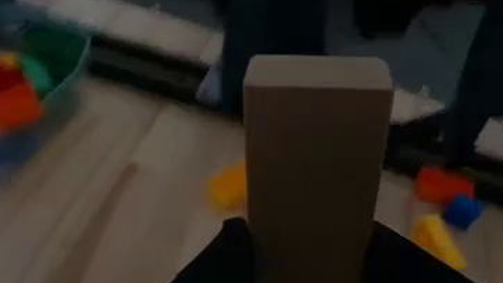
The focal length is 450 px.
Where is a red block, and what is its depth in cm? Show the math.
Location: (441, 185)
Edges: (416, 181), (473, 193)
Size in the image = sqrt((473 - 416)^2 + (193 - 181)^2) = 58 px
Physical size ≈ 7.0 cm
Depth = focal length * physical size / size in the image = 450 * 7.0 / 58 = 54.3 cm
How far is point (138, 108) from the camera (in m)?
0.55
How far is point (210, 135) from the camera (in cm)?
54.4
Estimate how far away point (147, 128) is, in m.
0.53
